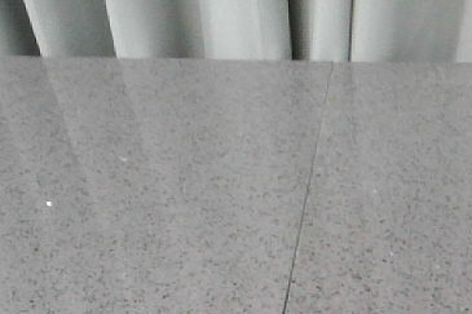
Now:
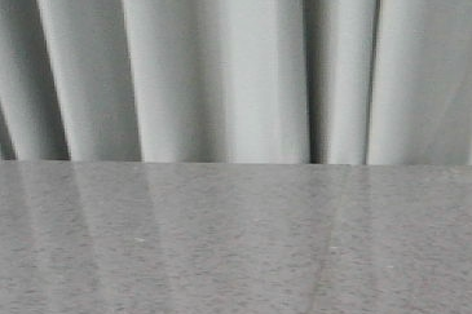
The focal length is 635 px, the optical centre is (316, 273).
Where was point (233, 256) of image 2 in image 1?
[220, 179]
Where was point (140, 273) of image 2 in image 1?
[128, 199]
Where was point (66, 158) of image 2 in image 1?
[36, 53]
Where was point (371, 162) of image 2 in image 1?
[355, 58]
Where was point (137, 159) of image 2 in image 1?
[110, 54]
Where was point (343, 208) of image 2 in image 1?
[328, 119]
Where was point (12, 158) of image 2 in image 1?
out of view
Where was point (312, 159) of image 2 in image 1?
[294, 54]
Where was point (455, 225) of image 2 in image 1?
[441, 140]
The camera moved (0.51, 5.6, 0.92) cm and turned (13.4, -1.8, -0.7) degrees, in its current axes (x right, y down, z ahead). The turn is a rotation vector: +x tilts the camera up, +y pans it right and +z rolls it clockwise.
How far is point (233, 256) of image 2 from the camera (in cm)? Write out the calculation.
In image 1: (220, 179)
Lens distortion: small
With the camera's turn undone = (220, 179) rotated by (-13.4, 1.8, 0.7) degrees = (241, 327)
Shift in y = 327 − 256 = 71 px
Pixels from centre = 327 − 273 = 54 px
Depth = (focal length × move down − pixels from centre × move ahead) ÷ shift = (635 × 5.6 − 54 × 0.92) ÷ 71 = (3556 − 49.68) ÷ 71 = 3506.32 ÷ 71 = 49.4 cm
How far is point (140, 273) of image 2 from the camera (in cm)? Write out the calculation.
In image 1: (128, 199)
Lens distortion: small
With the camera's turn undone = (128, 199) rotated by (-13.4, 1.8, 0.7) degrees = (150, 346)
Shift in y = 346 − 273 = 73 px
Pixels from centre = 346 − 273 = 73 px
Depth = (focal length × move down − pixels from centre × move ahead) ÷ shift = (635 × 5.6 − 73 × 0.92) ÷ 73 = (3556 − 67.16) ÷ 73 = 3488.84 ÷ 73 = 47.8 cm
